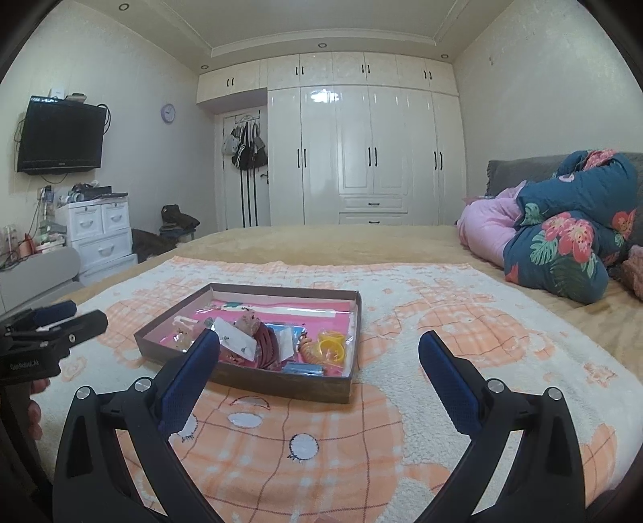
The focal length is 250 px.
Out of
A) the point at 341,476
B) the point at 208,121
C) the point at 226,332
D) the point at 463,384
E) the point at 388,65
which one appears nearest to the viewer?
the point at 463,384

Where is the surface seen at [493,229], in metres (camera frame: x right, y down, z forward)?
(0.591, -0.119, 0.681)

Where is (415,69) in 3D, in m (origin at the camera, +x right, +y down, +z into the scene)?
(1.191, -2.399, 2.157)

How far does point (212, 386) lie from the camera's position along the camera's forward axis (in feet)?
0.789

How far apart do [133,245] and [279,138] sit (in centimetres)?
194.7

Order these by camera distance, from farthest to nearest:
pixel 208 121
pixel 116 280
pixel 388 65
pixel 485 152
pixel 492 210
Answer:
pixel 208 121 → pixel 388 65 → pixel 485 152 → pixel 492 210 → pixel 116 280

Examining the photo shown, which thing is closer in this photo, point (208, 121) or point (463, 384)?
point (463, 384)

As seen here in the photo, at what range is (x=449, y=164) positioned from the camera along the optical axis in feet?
8.015

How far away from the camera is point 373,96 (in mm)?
2325

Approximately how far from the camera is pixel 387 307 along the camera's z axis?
1.392 feet

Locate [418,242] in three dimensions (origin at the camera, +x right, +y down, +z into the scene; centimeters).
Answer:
(46.5, -10.5, 108.9)

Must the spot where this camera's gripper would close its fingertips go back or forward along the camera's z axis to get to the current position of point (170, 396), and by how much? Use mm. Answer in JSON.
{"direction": "back", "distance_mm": 70}

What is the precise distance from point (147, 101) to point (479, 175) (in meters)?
3.549

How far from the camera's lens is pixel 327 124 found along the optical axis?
2472 millimetres

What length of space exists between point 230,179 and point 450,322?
3.483 metres

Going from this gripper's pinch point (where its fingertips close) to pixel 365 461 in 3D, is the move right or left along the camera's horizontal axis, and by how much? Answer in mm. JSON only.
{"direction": "right", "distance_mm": 35}

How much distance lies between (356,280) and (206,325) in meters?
0.353

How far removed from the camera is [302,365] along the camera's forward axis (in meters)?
0.245

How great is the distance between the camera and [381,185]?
2598 mm

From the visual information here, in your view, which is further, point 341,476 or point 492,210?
point 492,210

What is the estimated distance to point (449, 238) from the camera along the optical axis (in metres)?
1.207

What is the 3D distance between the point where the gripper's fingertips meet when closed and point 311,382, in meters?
0.122

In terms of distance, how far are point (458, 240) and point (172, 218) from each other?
2.455 meters

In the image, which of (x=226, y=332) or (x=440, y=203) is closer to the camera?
(x=226, y=332)

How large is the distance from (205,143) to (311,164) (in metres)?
1.595

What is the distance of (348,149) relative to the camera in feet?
8.299

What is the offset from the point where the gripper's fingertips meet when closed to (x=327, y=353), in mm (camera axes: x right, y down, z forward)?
(9, 69, 152)
